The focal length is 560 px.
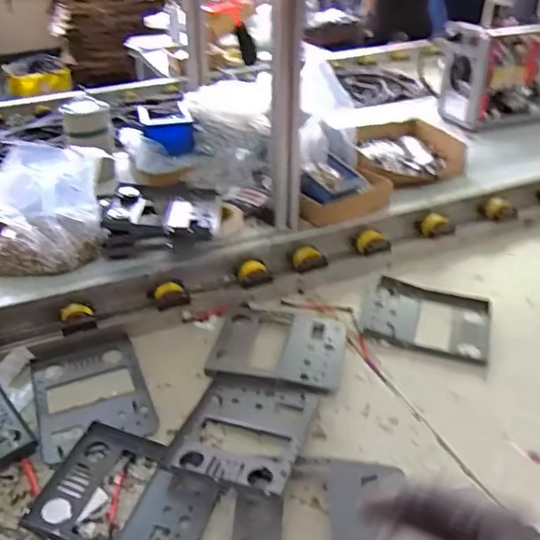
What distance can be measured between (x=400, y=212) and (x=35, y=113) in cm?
110.2

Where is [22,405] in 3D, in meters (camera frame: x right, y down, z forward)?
(-0.334, 0.183, 0.733)

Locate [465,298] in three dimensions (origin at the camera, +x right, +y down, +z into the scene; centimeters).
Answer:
(31.5, 4.6, 93.9)

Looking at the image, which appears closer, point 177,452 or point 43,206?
point 177,452

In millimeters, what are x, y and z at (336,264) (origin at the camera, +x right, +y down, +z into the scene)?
(113, -9, 974)

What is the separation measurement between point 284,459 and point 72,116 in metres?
0.803

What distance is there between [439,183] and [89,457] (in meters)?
0.810

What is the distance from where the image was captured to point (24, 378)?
2.525 ft

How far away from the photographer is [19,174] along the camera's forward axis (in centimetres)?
77.5

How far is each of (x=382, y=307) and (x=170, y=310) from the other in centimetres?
33.9

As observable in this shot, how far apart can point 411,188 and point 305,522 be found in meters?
0.688

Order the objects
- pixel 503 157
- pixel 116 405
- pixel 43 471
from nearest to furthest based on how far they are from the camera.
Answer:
pixel 43 471 < pixel 116 405 < pixel 503 157

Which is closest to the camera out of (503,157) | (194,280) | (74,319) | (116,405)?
(116,405)

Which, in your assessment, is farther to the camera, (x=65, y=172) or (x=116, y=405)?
(x=65, y=172)

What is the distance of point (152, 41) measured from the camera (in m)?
2.293

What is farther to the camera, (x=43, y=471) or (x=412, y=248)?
(x=412, y=248)

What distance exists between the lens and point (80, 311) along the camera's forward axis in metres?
0.822

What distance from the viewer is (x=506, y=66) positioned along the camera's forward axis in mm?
1330

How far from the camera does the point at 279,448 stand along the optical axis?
26.82 inches

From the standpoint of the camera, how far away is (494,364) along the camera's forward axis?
0.823 m

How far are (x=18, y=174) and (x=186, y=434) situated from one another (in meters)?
0.435

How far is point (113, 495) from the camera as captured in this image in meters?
0.636

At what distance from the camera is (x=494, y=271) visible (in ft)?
3.367
